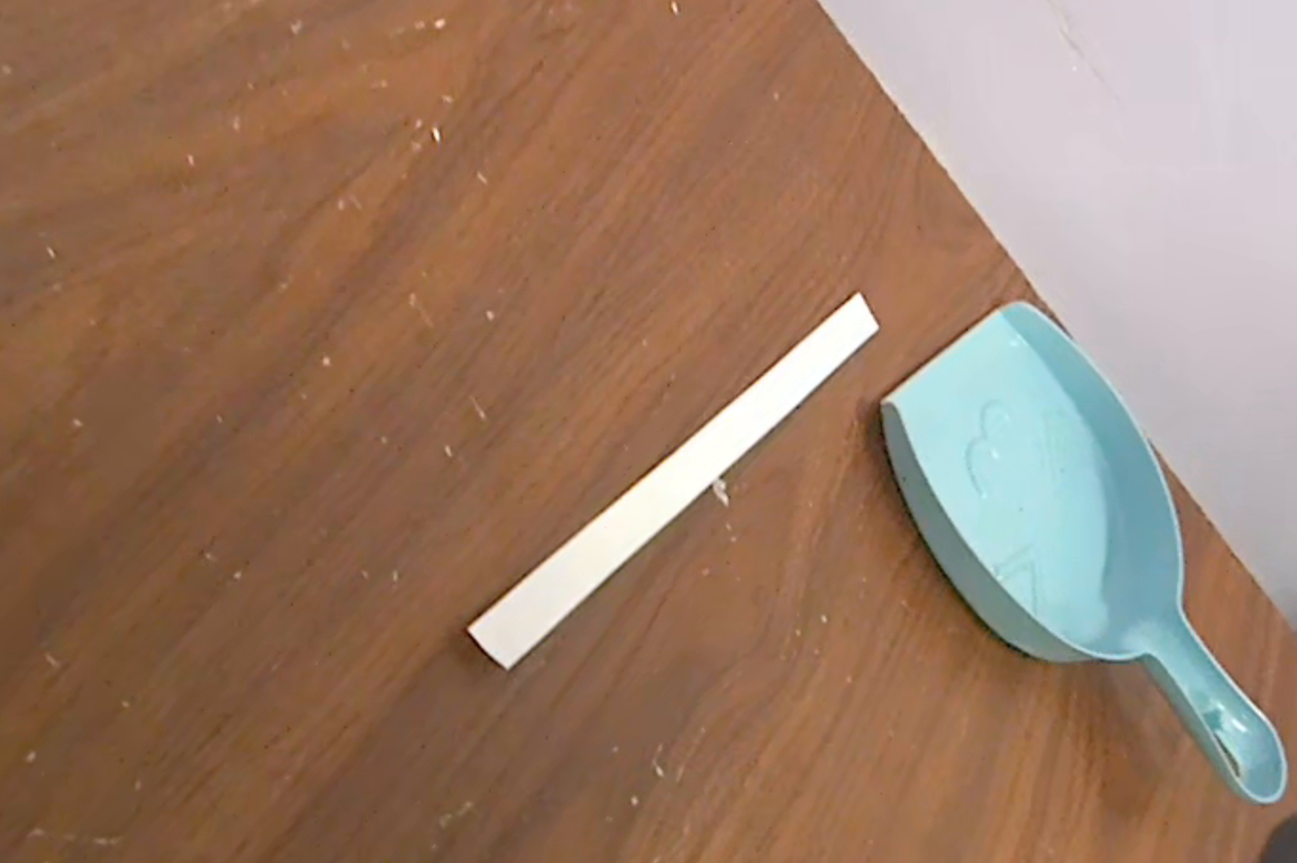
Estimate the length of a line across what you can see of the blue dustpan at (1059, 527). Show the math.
Real size ≈ 20.0 cm
Opposite edges: (943, 350), (1227, 784)
Size in pixels = √((1227 - 943)² + (784 - 350)²) = 519 px
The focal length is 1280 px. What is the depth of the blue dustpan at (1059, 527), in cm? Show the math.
Depth = focal length × real size / size in pixels = 1280 × 20.0 / 519 = 49.3 cm
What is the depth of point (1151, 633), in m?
0.514
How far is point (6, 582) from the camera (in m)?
0.276
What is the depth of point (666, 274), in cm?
43.2
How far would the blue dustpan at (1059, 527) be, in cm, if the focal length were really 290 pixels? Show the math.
Depth = focal length × real size / size in pixels = 290 × 20.0 / 519 = 11.2 cm
